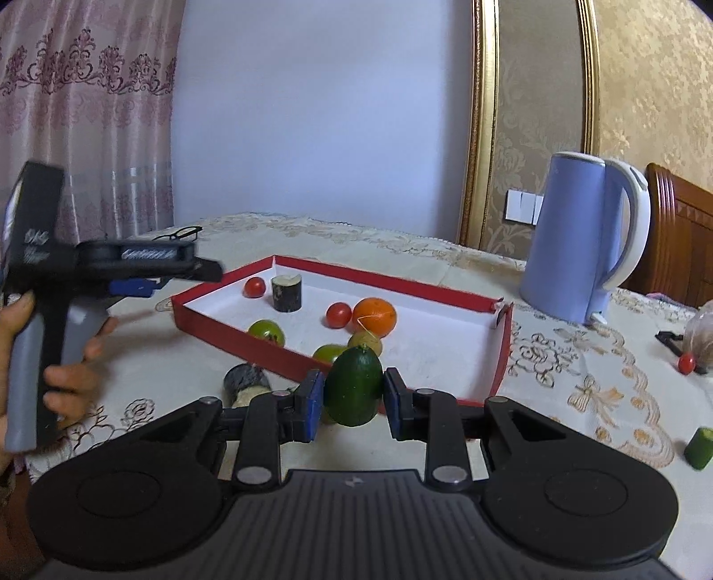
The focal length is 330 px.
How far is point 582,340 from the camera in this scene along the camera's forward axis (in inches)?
13.40

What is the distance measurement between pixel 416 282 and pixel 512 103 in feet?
2.544

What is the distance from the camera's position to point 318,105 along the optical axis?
1.015 metres

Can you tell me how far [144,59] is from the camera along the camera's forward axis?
0.912m

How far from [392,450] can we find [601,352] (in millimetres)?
296

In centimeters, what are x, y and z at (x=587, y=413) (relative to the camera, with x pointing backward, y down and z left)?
(-22.3, 10.0, -20.4)

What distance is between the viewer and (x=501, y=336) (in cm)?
31.4

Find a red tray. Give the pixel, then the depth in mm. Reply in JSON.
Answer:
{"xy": [250, 340], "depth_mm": 262}

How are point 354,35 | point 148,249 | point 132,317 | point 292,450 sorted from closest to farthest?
point 148,249 < point 292,450 < point 132,317 < point 354,35

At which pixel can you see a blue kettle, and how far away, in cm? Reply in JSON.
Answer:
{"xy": [579, 241], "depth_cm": 36.2}

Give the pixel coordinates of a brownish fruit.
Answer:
(366, 342)

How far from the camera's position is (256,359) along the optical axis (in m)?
0.269

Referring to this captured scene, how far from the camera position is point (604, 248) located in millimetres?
346

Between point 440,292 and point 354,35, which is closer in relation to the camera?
point 440,292

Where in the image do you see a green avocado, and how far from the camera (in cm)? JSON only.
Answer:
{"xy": [354, 388], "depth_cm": 13.2}

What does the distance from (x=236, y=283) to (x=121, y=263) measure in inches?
9.50

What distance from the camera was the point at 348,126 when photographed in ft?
3.342

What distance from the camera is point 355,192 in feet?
3.591

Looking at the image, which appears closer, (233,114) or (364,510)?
(364,510)

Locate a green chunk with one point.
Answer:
[700, 446]

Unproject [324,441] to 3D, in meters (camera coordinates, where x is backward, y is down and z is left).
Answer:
(-0.206, 0.095, 0.019)

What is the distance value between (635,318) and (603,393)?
0.292 metres
